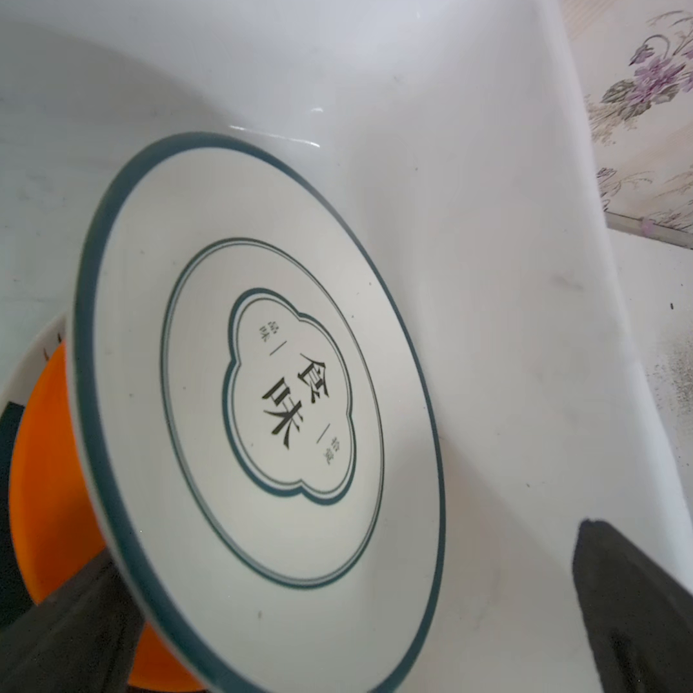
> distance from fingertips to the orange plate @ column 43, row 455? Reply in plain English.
approx 111 mm
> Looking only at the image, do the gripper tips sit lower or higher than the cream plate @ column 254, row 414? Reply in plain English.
The gripper tips are lower in the image.
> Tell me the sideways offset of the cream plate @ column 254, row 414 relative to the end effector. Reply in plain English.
For the cream plate @ column 254, row 414: 37 mm left.
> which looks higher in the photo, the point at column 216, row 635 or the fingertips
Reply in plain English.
The fingertips are higher in the photo.
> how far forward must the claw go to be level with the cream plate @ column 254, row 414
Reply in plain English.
The cream plate @ column 254, row 414: 46 mm.
